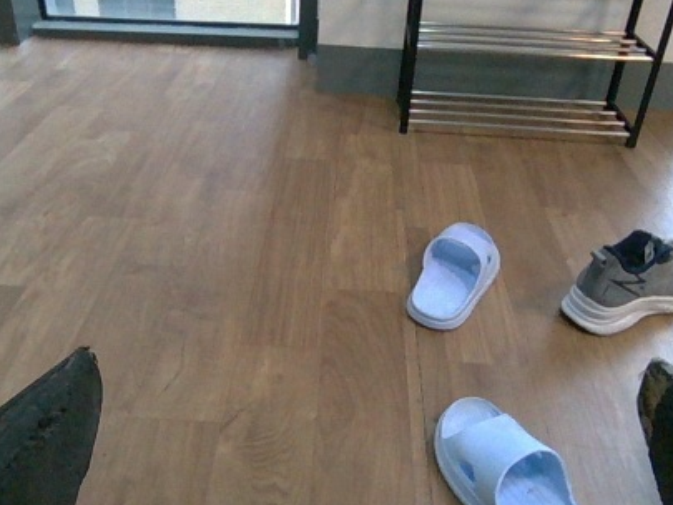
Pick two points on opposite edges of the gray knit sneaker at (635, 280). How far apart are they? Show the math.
True size ≈ 10.2 cm
Edge pixels: (623, 242), (646, 314)
Size in pixels = √((646 - 623)² + (314 - 242)²) = 76 px
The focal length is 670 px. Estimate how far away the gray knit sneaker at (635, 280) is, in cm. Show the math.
Depth = focal length × true size / size in pixels = 670 × 10.2 / 76 = 89.9 cm
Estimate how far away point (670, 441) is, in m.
0.09
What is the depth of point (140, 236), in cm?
107.0
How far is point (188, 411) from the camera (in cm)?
75.5
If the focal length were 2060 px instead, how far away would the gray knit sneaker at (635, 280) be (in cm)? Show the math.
Depth = focal length × true size / size in pixels = 2060 × 10.2 / 76 = 276.5 cm
